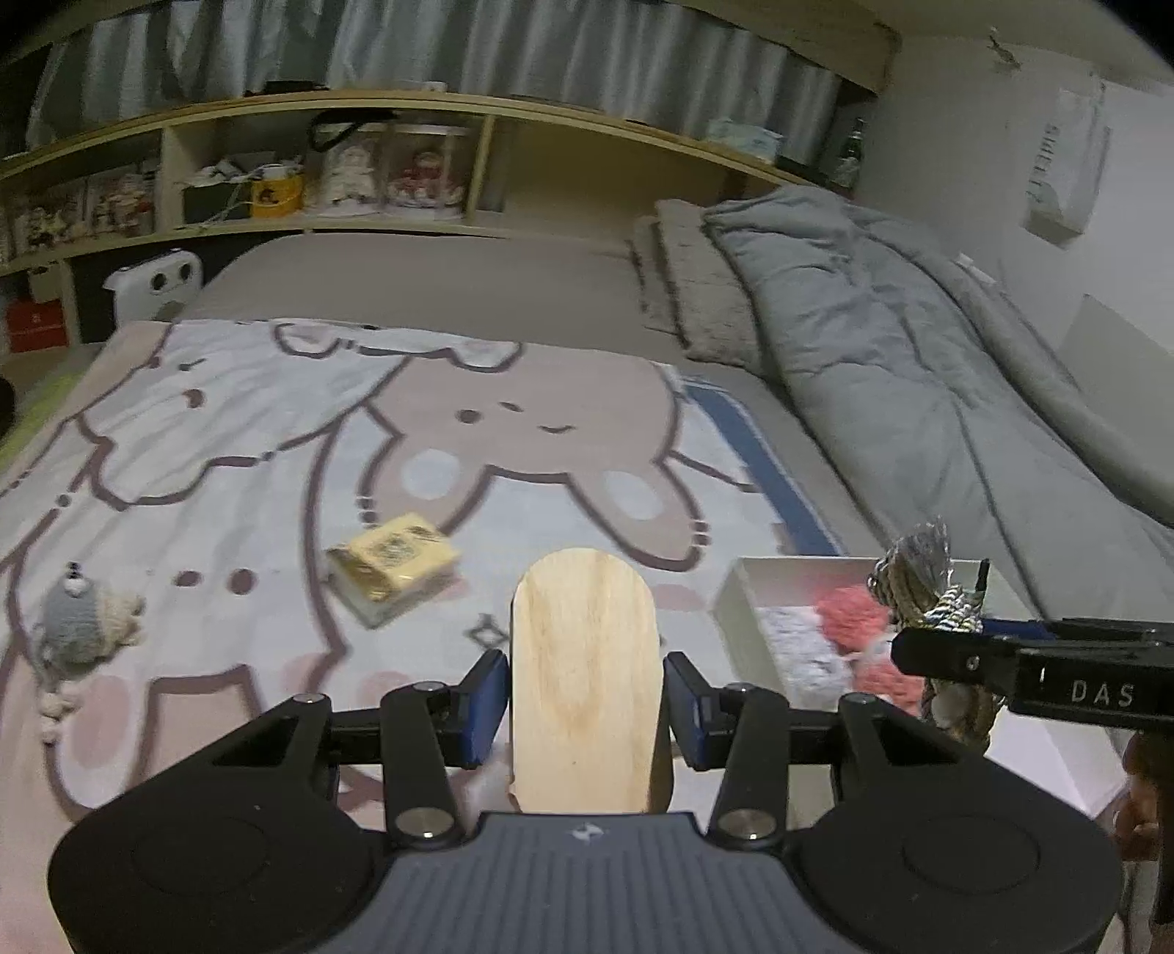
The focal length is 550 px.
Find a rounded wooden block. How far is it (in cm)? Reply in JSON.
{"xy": [585, 681], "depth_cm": 13.9}
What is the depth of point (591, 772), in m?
0.126
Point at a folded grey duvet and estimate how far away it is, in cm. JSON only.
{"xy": [916, 353], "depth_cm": 66.0}
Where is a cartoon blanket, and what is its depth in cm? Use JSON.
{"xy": [257, 441], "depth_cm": 40.1}
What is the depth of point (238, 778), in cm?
6.1
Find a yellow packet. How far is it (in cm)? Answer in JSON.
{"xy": [398, 566], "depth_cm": 31.9}
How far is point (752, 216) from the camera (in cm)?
74.3
